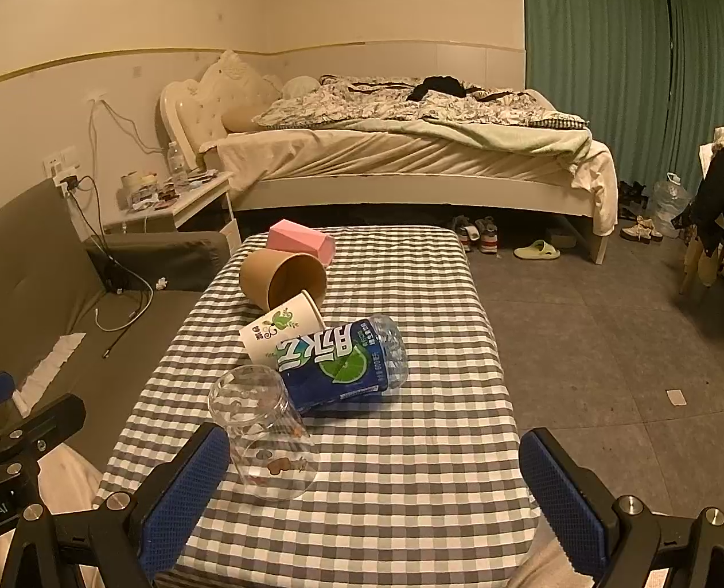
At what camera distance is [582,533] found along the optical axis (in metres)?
0.057

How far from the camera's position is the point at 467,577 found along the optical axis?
0.177 m

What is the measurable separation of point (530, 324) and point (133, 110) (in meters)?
1.870

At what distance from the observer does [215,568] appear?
0.188 metres

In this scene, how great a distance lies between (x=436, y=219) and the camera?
1756mm

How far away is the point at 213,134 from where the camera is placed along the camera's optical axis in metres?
1.627

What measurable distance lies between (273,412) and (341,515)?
0.101 m

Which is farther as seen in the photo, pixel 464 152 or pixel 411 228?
pixel 464 152

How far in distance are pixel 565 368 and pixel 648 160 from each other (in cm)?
295.9

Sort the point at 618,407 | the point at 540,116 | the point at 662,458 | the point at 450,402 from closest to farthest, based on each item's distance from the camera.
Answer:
the point at 450,402, the point at 662,458, the point at 618,407, the point at 540,116

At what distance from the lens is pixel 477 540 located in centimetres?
20.1

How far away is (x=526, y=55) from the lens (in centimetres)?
219.7

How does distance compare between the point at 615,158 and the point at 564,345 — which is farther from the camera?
the point at 615,158

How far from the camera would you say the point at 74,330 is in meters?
0.803

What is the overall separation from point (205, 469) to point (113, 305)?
1077 millimetres

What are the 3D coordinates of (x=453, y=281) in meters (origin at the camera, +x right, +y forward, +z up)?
(0.128, 0.488, 0.019)

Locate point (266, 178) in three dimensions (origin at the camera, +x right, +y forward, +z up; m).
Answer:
(-0.440, 1.533, 0.538)

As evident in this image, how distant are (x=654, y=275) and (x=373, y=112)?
1.661 m

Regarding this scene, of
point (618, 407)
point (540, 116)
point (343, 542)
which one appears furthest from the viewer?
point (540, 116)

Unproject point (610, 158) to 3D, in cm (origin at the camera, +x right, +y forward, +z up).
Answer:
(111.8, 123.9, 65.3)

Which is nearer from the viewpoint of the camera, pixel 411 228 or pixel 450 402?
pixel 450 402

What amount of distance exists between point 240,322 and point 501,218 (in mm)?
1629

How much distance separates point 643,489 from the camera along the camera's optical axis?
1.920 feet
